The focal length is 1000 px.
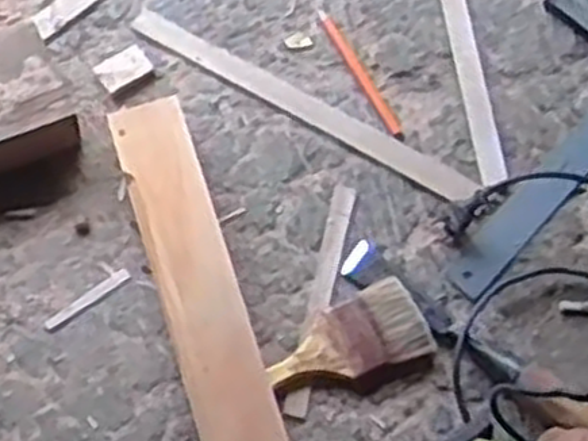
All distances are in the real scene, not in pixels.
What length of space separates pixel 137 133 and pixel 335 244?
0.719 feet

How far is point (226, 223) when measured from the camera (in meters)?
0.97

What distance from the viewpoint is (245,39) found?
1.05 metres

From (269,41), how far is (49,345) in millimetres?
386

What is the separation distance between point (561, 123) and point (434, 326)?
263mm

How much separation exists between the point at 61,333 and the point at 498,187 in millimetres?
438

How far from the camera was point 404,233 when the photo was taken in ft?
3.20

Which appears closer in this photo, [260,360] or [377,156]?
[260,360]

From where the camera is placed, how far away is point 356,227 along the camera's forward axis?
0.98 metres

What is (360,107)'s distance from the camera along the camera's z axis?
1022 millimetres

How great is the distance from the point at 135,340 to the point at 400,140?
328 millimetres

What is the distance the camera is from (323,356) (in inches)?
35.86

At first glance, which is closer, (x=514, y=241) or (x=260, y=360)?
(x=260, y=360)

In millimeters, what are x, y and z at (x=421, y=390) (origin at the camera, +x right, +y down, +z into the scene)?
(116, 155, 917)

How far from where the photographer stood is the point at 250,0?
1.07m

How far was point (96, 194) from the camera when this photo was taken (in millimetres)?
980

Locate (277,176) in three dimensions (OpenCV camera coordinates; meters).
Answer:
(-0.016, -0.043, 0.990)

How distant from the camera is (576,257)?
3.180ft

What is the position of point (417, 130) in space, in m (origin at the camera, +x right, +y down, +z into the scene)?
(0.124, -0.091, 1.013)

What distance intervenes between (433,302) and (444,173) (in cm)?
13.2
